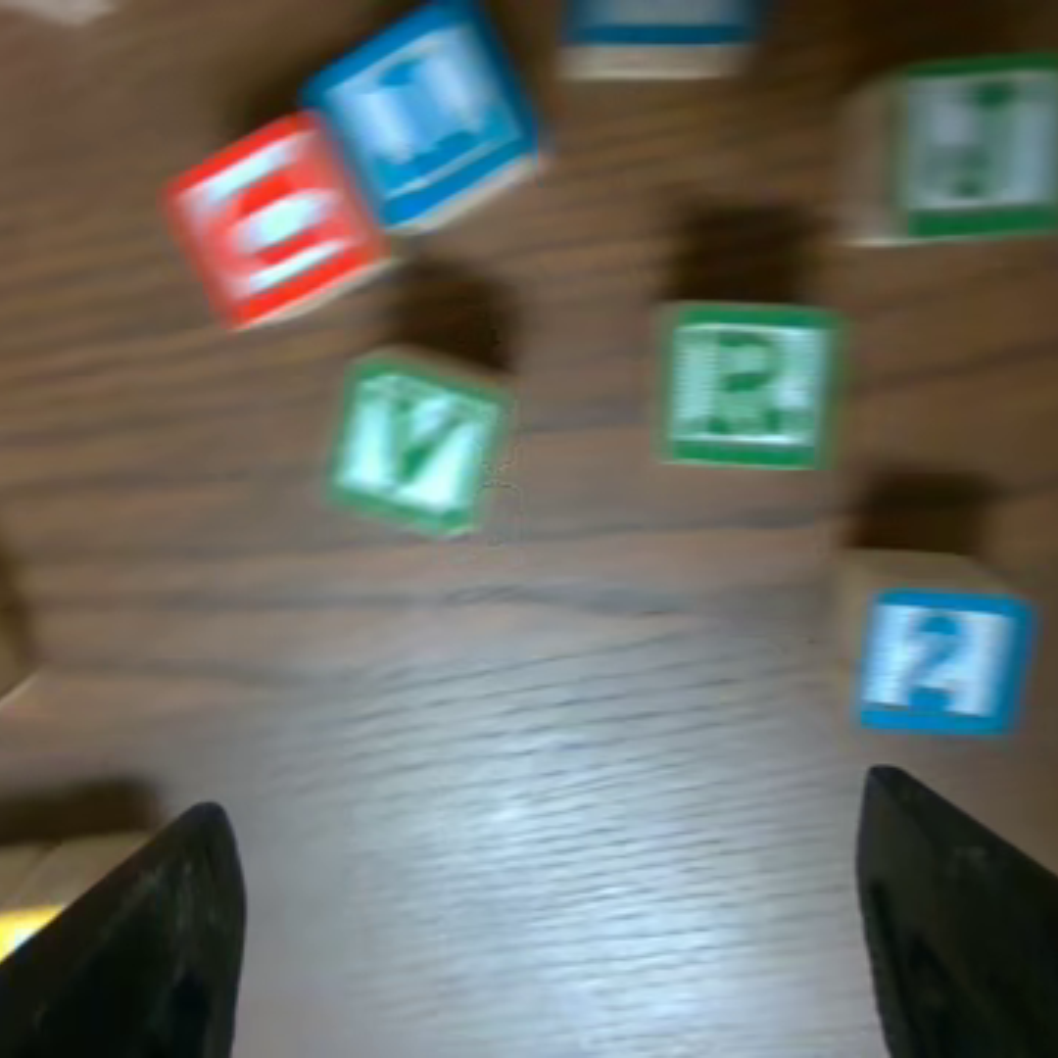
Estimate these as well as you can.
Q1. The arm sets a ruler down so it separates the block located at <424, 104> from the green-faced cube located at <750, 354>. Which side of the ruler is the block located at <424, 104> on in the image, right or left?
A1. left

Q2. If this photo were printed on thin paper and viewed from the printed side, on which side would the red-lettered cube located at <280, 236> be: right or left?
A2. left

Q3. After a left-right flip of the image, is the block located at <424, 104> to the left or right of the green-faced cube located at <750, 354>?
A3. right

